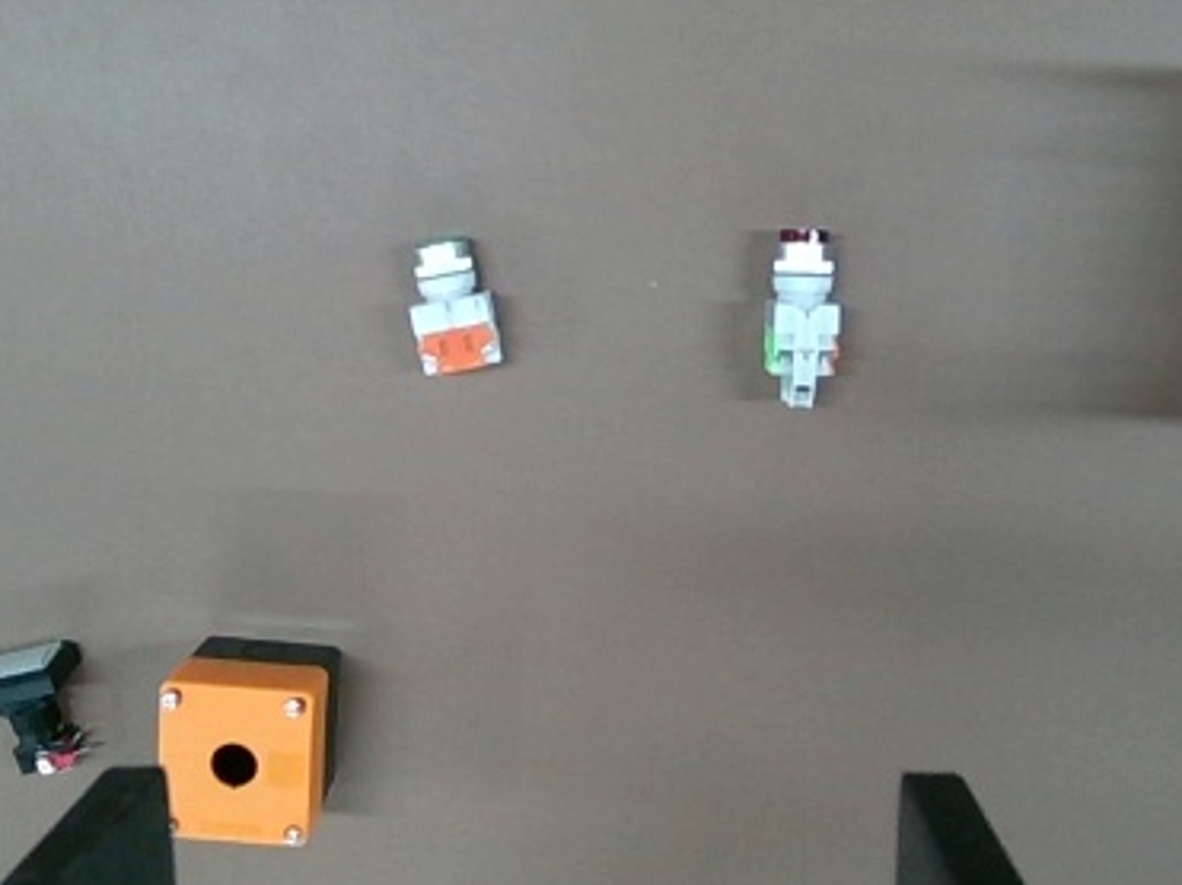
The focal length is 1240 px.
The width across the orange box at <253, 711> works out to 79 mm.
